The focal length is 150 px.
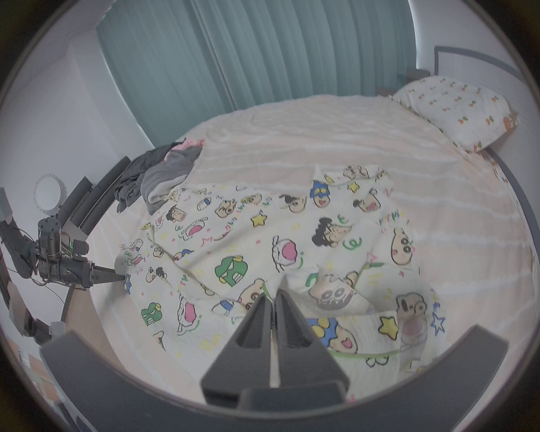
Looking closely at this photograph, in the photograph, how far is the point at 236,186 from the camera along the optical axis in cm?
30.6

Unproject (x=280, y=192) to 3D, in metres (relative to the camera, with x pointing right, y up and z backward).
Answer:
(0.020, 0.043, -0.269)

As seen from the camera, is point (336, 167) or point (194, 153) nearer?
point (336, 167)

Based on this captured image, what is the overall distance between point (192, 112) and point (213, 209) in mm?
1770

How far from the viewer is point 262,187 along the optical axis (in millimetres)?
294

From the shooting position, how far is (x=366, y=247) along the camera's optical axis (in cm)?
14.8

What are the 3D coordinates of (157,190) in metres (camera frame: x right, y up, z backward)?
(-0.340, 0.077, -0.371)

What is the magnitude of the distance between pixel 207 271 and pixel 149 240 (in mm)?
205

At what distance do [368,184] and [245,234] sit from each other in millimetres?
223

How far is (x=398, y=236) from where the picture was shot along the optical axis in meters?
0.156

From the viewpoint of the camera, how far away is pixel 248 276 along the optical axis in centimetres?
18.7

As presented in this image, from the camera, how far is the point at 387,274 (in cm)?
12.9

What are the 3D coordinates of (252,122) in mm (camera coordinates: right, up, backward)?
(-88, 473, -660)

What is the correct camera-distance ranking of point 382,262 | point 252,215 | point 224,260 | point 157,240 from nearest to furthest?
point 382,262 → point 224,260 → point 252,215 → point 157,240

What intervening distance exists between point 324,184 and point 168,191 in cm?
44.8

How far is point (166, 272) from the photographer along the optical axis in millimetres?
201

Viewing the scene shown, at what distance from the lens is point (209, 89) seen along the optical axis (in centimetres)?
110.8

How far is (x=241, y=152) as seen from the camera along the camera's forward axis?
0.443m

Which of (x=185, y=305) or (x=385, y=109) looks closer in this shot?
(x=185, y=305)

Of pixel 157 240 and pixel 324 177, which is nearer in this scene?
pixel 324 177

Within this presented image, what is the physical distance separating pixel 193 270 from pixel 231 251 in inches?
2.73

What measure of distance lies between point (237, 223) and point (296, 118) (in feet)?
1.850

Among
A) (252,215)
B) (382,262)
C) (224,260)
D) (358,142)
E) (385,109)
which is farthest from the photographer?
(385,109)
